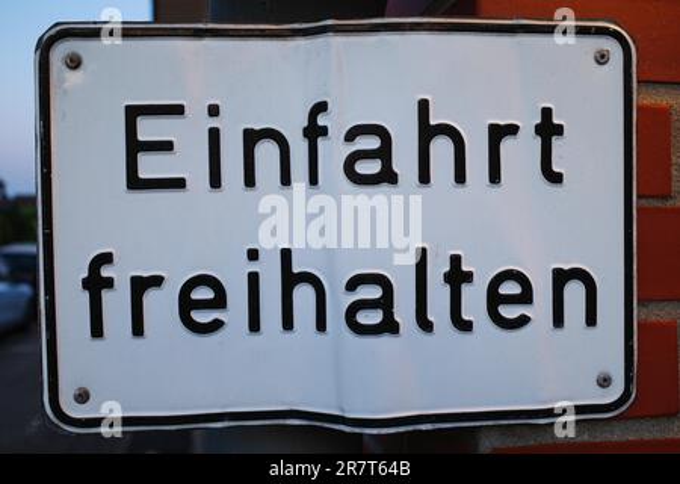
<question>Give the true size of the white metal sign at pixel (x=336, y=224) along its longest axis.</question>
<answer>Around 0.376 m long.</answer>
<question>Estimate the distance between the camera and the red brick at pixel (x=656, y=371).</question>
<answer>Around 0.738 m.</answer>
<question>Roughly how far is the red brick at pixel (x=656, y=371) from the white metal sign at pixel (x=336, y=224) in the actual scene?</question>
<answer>Estimated: 0.283 m.</answer>
